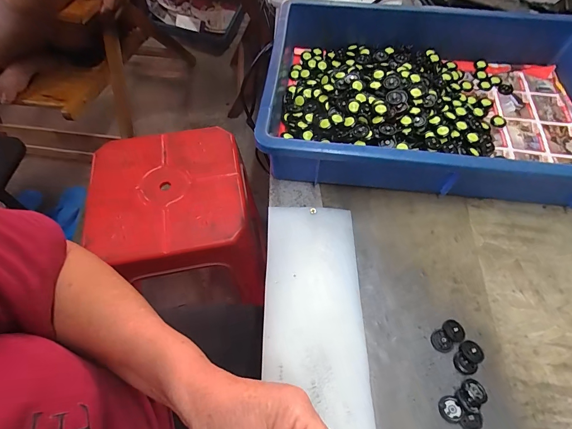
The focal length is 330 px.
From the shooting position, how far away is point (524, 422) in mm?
277

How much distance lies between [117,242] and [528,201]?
584mm

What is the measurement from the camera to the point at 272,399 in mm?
210

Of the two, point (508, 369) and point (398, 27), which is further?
point (398, 27)

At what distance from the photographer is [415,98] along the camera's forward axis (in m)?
0.400

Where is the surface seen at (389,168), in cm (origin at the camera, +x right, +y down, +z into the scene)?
(10.8, -4.8, 34.4)

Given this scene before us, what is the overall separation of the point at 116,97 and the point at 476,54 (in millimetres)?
1256

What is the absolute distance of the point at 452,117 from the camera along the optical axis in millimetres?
413

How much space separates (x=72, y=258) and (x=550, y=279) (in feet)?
1.522

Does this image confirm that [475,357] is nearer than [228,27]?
Yes

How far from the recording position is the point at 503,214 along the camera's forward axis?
37.9cm

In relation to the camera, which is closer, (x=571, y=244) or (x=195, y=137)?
(x=571, y=244)

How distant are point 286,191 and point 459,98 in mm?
267

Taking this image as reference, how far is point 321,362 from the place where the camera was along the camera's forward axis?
291mm

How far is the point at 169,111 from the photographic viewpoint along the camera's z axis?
1.394 m

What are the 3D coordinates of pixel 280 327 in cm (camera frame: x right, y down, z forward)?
(-0.5, 10.7, 30.9)

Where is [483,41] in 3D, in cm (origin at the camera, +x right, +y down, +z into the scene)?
(28.3, -24.8, 47.1)

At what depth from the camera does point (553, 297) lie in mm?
330

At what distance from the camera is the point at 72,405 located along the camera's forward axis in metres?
0.210

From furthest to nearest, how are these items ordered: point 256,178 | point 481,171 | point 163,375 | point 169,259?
point 256,178 → point 169,259 → point 481,171 → point 163,375

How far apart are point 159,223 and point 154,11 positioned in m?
1.229

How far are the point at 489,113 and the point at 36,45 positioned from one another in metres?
0.968

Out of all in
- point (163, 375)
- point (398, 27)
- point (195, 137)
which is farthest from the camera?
point (195, 137)
